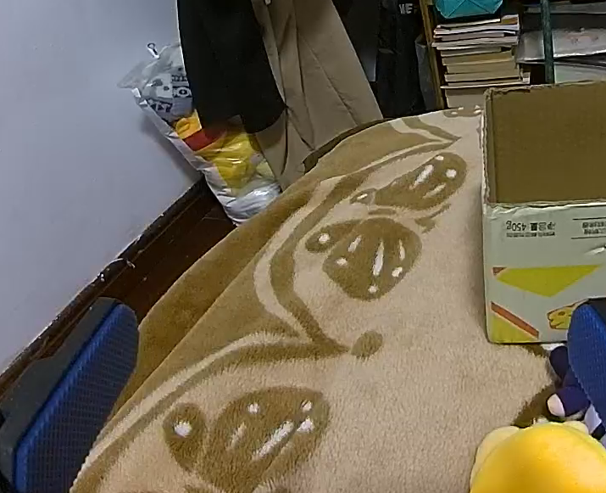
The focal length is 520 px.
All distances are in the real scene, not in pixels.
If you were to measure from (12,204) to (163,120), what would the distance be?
38.5 cm

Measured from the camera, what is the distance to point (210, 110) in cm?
108.6

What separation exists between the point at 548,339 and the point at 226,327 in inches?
9.83

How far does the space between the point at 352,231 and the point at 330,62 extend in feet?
2.438

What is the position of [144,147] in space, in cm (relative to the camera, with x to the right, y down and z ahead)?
(-38.6, -22.8, 121.0)

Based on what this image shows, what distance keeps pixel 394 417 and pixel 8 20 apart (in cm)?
101.1

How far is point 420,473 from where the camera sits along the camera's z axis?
0.892ft

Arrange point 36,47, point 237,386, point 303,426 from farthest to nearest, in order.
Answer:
1. point 36,47
2. point 237,386
3. point 303,426

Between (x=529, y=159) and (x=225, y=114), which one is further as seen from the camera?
(x=225, y=114)

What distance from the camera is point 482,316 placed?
1.116 feet

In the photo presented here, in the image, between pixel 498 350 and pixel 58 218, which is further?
pixel 58 218

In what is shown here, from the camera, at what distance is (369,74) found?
1168 millimetres

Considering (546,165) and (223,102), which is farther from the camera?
(223,102)

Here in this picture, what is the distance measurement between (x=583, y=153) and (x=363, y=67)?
0.882 metres

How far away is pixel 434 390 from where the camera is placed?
312 mm

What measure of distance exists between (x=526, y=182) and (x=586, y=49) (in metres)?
0.812

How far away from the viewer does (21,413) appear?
7.4 centimetres

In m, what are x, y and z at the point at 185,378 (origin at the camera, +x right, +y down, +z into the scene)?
(-0.091, 0.103, 0.390)

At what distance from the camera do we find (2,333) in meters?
0.971

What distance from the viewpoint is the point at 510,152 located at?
37.4 centimetres

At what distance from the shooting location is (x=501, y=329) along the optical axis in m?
0.305

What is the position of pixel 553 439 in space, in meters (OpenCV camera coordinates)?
(0.114, 0.096, 0.216)

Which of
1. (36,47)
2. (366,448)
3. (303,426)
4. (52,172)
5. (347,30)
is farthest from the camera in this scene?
(347,30)
